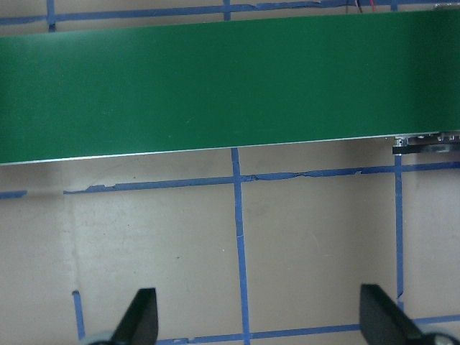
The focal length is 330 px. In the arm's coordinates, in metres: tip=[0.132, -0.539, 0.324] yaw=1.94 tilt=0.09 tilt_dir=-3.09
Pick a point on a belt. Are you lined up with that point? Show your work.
Belt: at (215, 86)
Spot straight below the gripper: (234, 207)
Offset right in the image ≈ -0.020 m
Offset up in the image ≈ 0.156 m
Image right, in the arm's axes = (cos(yaw), sin(yaw)) = (cos(1.94), sin(1.94)) = (-0.361, 0.933)
Image up, in the arm's axes = (-sin(yaw), cos(yaw)) = (-0.933, -0.361)
Move = offset right · image right + offset up · image up = -0.020 · (-0.361, 0.933) + 0.156 · (-0.933, -0.361) = (-0.138, -0.075) m
New position = tip + move = (0.132, -0.539) + (-0.138, -0.075) = (-0.006, -0.614) m
Distance to move = √((-0.138)² + (-0.075)²) = 0.157 m
Lined up (within 0.02 m)? 0.157 ≥ 0.02, so no
